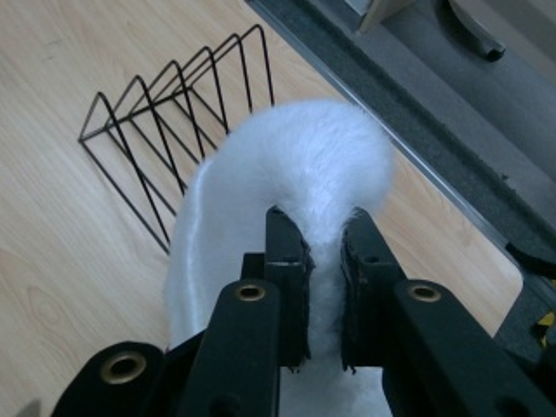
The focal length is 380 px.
Judging by eye, the rack located at (165,131) is 47.3 cm from the camera.
Between the spot at pixel (218,63) and the spot at pixel (426,80), the object deeper in the scene is the spot at pixel (426,80).
Measured from the camera, the spot at pixel (518,35) is 117.8 cm away.
The spot at pixel (483,270) lies at a distance from the rack located at (165,131) of about 45.3 cm.
In terms of distance to the camera, between the spot at pixel (146,72) and the spot at pixel (66,183) the larger belongs to the spot at pixel (146,72).
Relative to the spot at pixel (483,270), the spot at pixel (478,19) is further back by 73.2 cm.
